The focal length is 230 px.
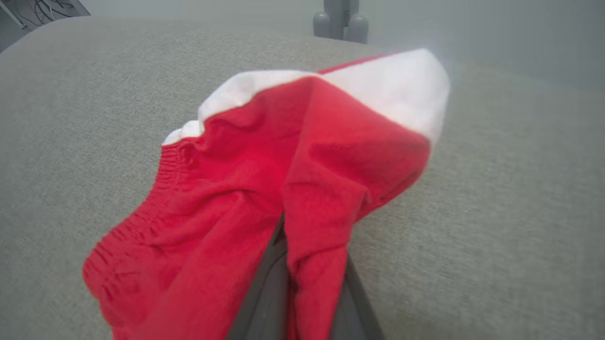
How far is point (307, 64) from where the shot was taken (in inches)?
9.66

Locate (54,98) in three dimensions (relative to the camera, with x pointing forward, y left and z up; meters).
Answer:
(0.290, 0.325, 0.117)

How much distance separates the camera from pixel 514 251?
0.13m

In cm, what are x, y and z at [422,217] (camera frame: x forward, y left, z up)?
(14.6, -7.5, -1.9)

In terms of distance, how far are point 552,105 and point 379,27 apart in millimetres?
366

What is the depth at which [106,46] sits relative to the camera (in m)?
0.35

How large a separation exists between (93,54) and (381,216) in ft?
1.55

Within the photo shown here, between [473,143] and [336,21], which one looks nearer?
[473,143]

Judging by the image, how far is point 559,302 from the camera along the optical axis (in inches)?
4.59

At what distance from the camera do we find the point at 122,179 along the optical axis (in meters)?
0.19

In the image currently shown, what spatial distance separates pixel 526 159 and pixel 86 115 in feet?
1.35

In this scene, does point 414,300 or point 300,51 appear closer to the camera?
point 414,300

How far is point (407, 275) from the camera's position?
0.432 feet

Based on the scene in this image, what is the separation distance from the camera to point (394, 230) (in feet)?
0.47

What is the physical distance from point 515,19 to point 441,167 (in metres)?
0.38

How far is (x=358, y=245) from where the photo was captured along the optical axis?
14.2cm

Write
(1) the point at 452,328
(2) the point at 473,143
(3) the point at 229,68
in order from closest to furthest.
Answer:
(1) the point at 452,328
(2) the point at 473,143
(3) the point at 229,68

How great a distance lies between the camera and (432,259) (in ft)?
0.44

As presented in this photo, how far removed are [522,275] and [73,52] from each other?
61.7 centimetres

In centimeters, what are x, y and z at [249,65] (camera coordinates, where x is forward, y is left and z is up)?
(25.5, 5.8, 13.4)

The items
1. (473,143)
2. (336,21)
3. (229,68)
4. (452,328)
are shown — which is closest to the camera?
(452,328)

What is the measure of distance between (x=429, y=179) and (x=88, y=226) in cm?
25.5

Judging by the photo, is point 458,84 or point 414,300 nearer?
point 414,300
